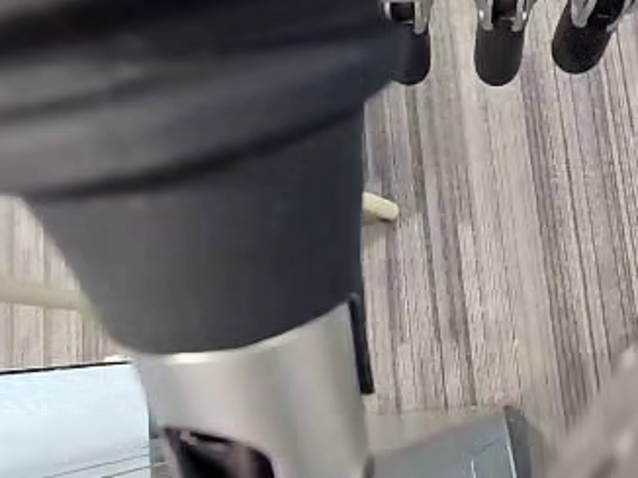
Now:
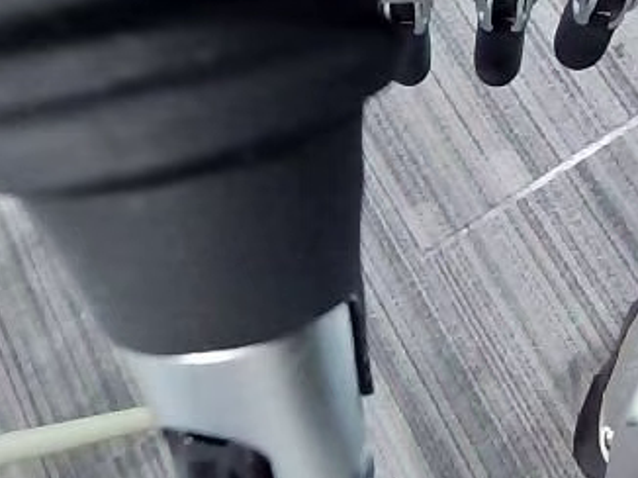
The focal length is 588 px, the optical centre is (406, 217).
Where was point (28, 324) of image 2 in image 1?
hidden
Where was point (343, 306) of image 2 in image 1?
on the gripper
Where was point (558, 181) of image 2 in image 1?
out of view
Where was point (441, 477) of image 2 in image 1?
[563, 352]
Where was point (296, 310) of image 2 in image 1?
on the gripper
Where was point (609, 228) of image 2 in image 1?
out of view
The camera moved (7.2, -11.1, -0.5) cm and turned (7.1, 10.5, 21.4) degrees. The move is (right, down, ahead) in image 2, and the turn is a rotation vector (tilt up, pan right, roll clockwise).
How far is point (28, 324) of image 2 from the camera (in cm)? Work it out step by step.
In image 1: hidden, so can't triangulate
Depth ≈ 84.3 cm
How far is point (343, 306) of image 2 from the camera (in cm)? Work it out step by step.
In image 1: it moves with the camera, so can't triangulate
Depth ≈ 6.5 cm
